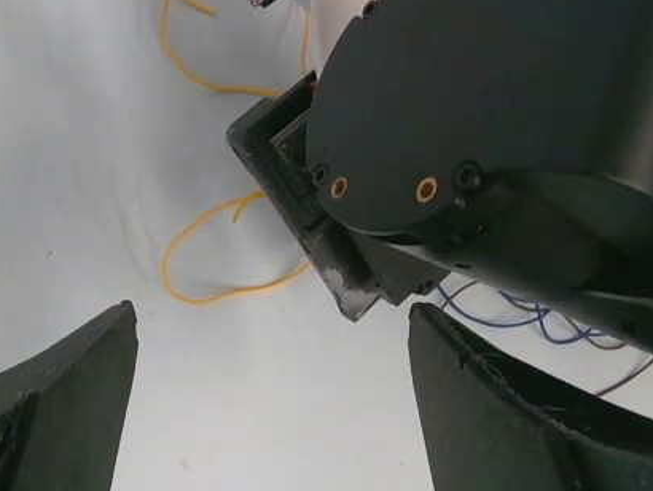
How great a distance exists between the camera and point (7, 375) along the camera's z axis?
9.6cm

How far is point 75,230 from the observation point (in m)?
0.292

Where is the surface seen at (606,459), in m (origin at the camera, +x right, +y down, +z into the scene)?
(0.028, 0.021, 0.064)

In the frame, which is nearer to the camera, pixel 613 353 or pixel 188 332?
pixel 188 332

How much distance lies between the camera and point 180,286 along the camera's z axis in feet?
1.012

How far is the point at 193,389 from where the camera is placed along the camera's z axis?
0.310 metres

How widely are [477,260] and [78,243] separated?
22.5 cm

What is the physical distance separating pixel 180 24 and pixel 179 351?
0.165 metres

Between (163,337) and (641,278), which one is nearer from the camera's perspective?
(641,278)

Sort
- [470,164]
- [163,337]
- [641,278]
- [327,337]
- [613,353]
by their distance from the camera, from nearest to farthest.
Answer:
[470,164] < [641,278] < [163,337] < [327,337] < [613,353]

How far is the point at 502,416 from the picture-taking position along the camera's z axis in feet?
0.299

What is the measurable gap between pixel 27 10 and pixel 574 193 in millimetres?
280

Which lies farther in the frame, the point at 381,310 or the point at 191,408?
the point at 381,310

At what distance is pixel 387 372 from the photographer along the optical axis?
34.5 centimetres

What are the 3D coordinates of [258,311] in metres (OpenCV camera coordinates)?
(-0.035, 0.034, 0.322)

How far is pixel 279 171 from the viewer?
21.2cm

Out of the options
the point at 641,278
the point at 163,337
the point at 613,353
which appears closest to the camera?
the point at 641,278

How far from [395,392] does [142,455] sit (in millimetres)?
138

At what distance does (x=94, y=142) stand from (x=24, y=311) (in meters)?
0.088

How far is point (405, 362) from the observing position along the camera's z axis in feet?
1.144

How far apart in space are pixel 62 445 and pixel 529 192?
0.086m

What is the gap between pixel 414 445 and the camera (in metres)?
0.350

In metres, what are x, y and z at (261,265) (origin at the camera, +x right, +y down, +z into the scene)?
(-0.034, 0.010, 0.323)
